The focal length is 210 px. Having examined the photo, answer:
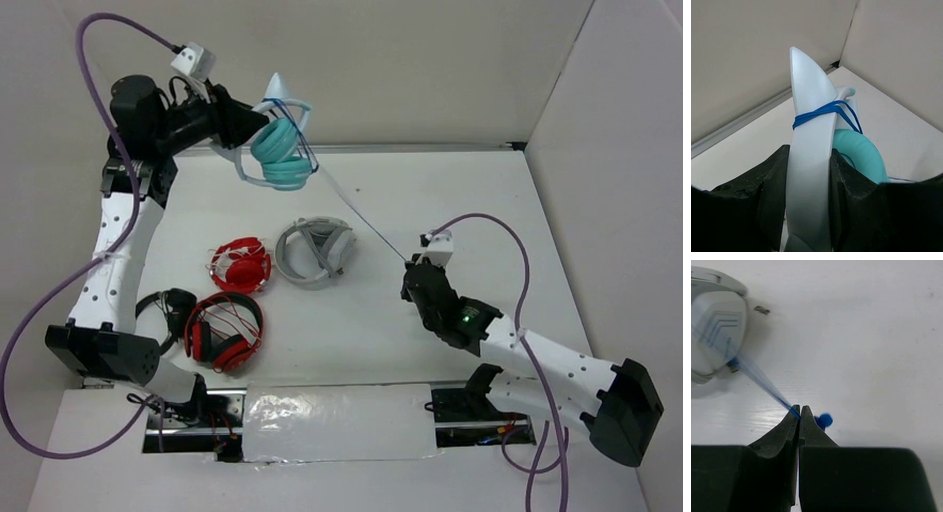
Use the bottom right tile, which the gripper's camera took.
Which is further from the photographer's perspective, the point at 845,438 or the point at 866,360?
the point at 866,360

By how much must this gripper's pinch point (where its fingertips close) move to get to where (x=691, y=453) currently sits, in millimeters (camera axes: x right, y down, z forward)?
(-9, -7, -117)

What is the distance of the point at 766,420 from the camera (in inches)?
11.37

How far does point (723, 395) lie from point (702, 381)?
4.7 centimetres

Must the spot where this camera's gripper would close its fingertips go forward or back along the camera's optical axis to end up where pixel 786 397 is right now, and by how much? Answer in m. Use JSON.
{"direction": "forward", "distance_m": 0.145}

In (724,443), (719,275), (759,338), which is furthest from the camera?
(759,338)

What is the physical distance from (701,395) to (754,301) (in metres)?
0.175

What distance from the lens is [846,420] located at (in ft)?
0.908

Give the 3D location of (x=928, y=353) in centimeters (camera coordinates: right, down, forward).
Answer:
(15.2, -4.4, 28.6)

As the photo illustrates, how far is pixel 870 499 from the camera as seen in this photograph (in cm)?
2.9

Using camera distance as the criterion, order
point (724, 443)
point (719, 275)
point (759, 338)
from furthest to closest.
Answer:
point (759, 338) > point (724, 443) > point (719, 275)

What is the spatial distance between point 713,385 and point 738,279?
0.196 meters

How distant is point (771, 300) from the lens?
338mm

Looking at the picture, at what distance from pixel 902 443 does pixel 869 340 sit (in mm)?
147

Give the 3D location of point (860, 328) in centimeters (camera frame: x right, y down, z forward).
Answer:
(6.5, -8.5, 30.6)

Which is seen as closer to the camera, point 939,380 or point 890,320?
point 939,380

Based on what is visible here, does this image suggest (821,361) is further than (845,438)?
Yes

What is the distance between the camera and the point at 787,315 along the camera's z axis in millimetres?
327

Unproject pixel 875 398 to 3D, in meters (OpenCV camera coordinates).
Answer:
(0.077, 0.017, 0.280)

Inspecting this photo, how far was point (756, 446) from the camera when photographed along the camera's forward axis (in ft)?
0.250

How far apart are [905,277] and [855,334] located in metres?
0.121

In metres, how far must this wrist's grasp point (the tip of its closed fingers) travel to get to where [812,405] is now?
0.139

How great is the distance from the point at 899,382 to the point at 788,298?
0.216 metres

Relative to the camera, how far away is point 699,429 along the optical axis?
29.7cm

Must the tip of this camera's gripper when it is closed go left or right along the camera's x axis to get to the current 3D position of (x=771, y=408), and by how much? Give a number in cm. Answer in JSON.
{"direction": "left", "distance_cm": 5.3}

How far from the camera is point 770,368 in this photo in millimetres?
308

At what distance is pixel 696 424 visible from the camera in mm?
300
